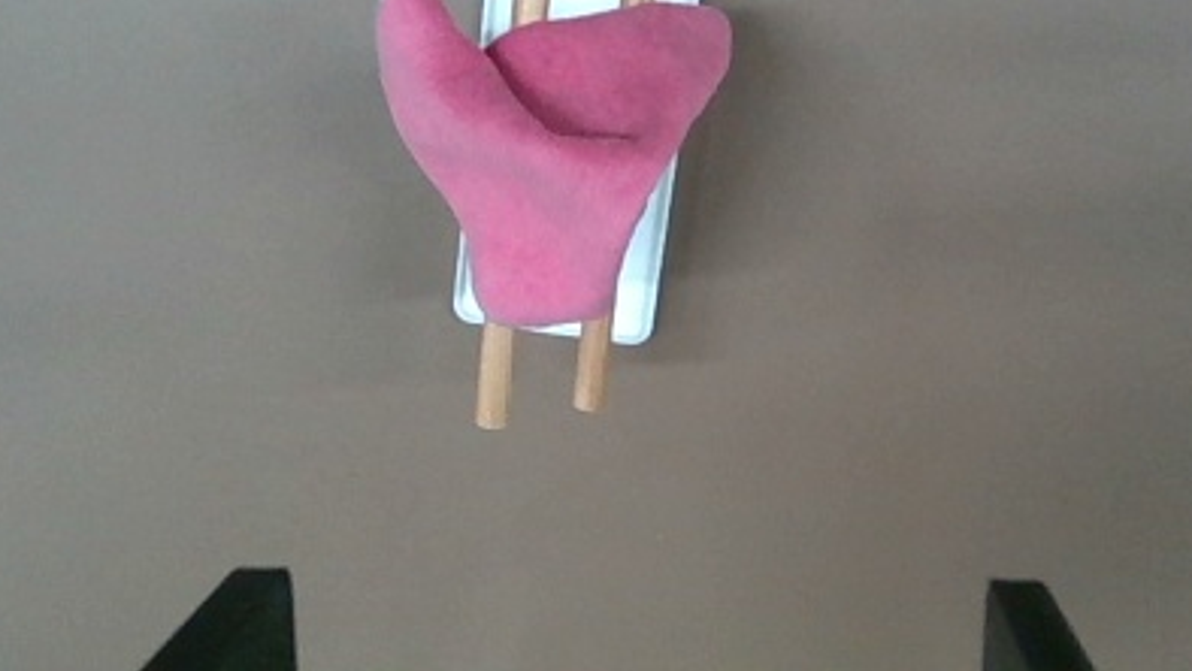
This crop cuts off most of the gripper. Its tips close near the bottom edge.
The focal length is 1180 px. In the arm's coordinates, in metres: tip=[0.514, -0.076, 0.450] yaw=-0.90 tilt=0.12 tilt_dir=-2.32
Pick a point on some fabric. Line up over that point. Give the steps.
Fabric: pixel (546, 131)
Spot straight below the gripper: (678, 145)
Error right in the image: about -0.044 m
Error up in the image: about 0.034 m
Image right, in the arm's axes = (cos(yaw), sin(yaw)) = (cos(-0.90), sin(-0.90)) = (0.622, -0.783)
Image up, in the arm's axes = (-sin(yaw), cos(yaw)) = (0.783, 0.622)
Move = error right * image right + error up * image up = -0.044 * (0.622, -0.783) + 0.034 * (0.783, 0.622) = (-0.001, 0.056) m
Target = tip + move = (0.514, -0.076) + (-0.001, 0.056) = (0.513, -0.020) m
Distance to move = sqrt((-0.001)^2 + 0.056^2) = 0.056 m
Lined up to begin with (within 0.02 m)? 0.056 >= 0.02, so no
